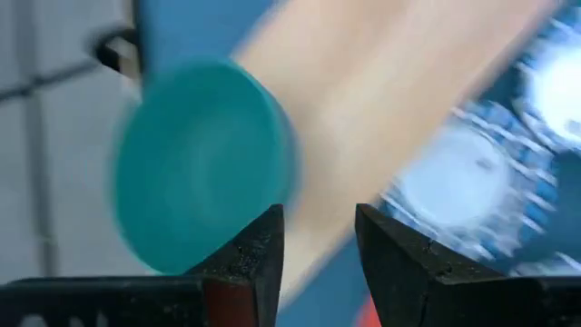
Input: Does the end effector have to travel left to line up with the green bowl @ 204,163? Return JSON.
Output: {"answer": true}
